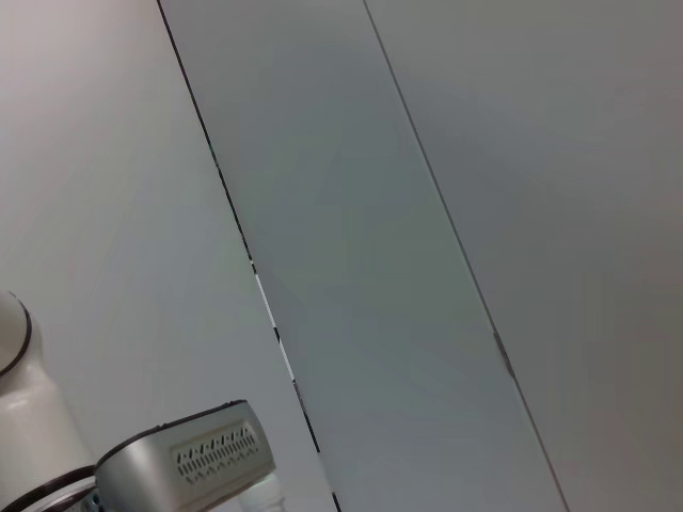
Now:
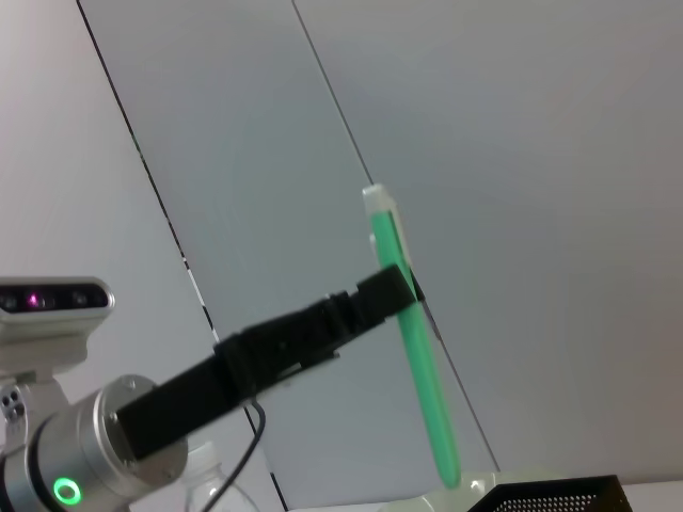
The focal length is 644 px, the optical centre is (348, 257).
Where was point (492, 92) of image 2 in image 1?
[580, 123]
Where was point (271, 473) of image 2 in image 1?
[333, 493]
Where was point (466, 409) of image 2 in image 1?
[539, 451]
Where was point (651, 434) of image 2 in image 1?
out of view
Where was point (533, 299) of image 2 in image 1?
[617, 343]
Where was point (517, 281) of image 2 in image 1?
[600, 322]
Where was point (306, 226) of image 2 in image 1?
[378, 250]
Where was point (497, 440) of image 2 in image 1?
[572, 487]
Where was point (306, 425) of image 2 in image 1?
[371, 450]
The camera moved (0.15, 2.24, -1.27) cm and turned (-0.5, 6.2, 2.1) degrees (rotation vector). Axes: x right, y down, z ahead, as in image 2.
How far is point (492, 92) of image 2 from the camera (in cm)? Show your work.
Match in image 1: (580, 123)
Lens distortion: small
With the camera's turn undone = (580, 123) rotated by (0.5, -6.2, -2.1) degrees = (499, 115)
Shift in y = 115 - 92 = 23 px
Pixels from centre = 115 - 257 = -142 px
Depth = (focal length * move down - pixels from centre * move ahead) / shift = (644 * 2.24 - (-142) * (-1.27)) / 23 = (1442.56 - 180.34) / 23 = 1262.22 / 23 = 54.9 cm
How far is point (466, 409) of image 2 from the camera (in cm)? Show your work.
Match in image 1: (539, 451)
Lens distortion: small
With the camera's turn undone = (539, 451) rotated by (0.5, -6.2, -2.1) degrees = (472, 434)
Shift in y = 434 - 409 = 25 px
Pixels from centre = 434 - 257 = 177 px
Depth = (focal length * move down - pixels from centre * move ahead) / shift = (644 * 2.24 - 177 * (-1.27)) / 25 = (1442.56 - (-224.79)) / 25 = 1667.35 / 25 = 66.7 cm
